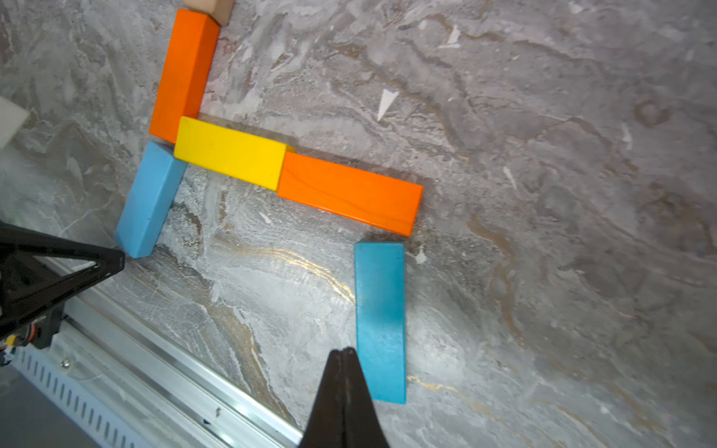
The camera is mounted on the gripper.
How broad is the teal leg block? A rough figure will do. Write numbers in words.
three centimetres
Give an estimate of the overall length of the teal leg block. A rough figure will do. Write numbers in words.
nine centimetres
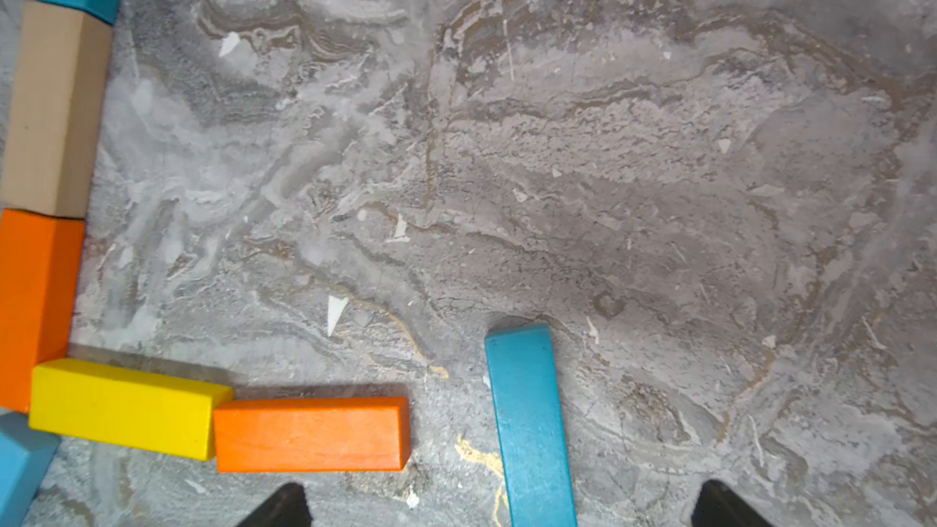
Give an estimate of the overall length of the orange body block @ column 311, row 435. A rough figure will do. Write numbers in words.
nine centimetres
